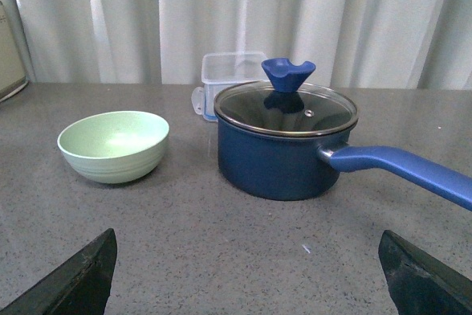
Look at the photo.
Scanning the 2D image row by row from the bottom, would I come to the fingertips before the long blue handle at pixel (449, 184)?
Yes.

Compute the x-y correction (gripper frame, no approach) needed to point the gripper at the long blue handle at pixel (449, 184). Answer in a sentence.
Go 16.6 cm to the right and 6.0 cm down.

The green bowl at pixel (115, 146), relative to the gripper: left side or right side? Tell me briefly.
Left, judging by the image.

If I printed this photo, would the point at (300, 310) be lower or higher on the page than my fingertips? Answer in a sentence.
In the photo, the point at (300, 310) appears lower than the fingertips.

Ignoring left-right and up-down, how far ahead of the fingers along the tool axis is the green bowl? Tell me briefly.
33.1 cm.

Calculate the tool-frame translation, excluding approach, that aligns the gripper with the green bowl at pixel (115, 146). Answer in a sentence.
In gripper coordinates, pointing the fingers straight at the green bowl at pixel (115, 146) calls for a shift of 15.1 cm to the left and 13.4 cm down.

